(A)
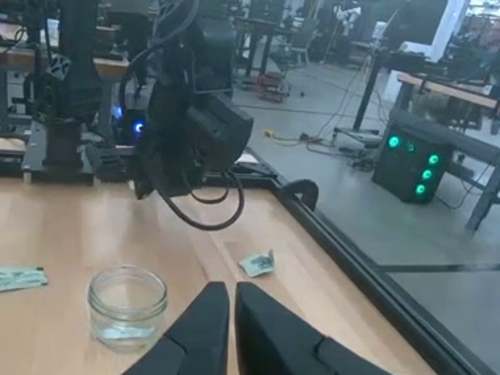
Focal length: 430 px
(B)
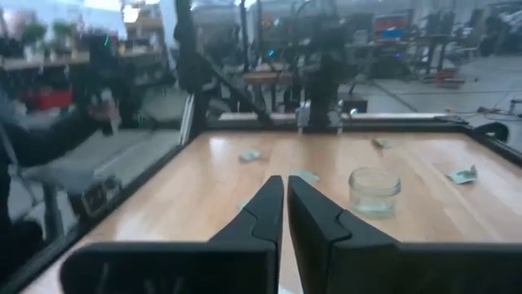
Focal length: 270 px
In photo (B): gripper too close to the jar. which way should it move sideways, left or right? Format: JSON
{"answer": "left"}
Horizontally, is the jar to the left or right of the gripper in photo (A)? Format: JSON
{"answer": "left"}
